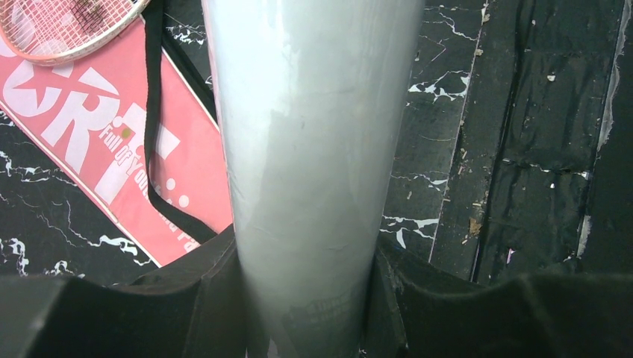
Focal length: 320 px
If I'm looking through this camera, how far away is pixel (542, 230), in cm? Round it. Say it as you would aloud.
twenty-five centimetres
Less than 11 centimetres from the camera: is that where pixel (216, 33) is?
yep
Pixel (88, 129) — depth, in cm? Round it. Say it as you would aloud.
thirty-six centimetres
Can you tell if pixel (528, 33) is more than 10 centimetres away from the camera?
yep
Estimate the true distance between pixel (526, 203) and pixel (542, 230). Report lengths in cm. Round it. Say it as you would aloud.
two centimetres
